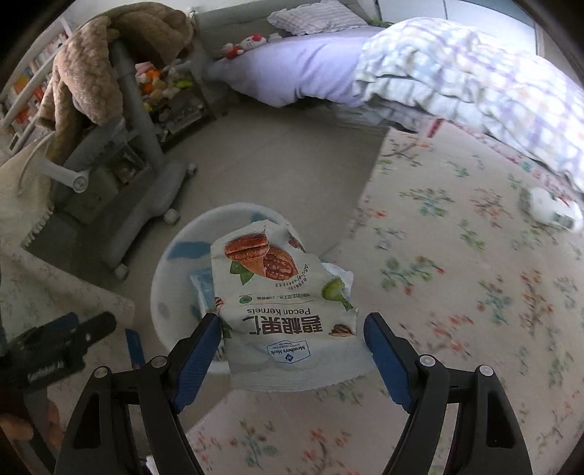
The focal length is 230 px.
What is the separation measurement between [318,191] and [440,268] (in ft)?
1.81

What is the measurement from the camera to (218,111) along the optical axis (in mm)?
1269

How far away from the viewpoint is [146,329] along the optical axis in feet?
1.89

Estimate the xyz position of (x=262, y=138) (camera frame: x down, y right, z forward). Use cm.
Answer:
(-53.9, -14.2, 92.1)

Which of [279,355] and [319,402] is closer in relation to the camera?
[279,355]

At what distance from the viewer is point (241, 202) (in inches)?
28.55

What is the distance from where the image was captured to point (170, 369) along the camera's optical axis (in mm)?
66

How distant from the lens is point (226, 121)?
117.6 cm

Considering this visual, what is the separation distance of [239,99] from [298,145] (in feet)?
3.27

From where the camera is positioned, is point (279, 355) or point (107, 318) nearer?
point (279, 355)

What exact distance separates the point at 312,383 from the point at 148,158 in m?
1.01

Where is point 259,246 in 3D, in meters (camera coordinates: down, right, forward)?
(-0.006, -0.019, 0.125)

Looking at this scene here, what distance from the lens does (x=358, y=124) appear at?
74.2 cm

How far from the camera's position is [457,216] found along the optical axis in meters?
0.17

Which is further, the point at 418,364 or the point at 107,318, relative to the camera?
the point at 107,318

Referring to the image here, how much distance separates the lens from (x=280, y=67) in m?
0.60

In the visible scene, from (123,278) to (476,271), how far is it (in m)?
1.02
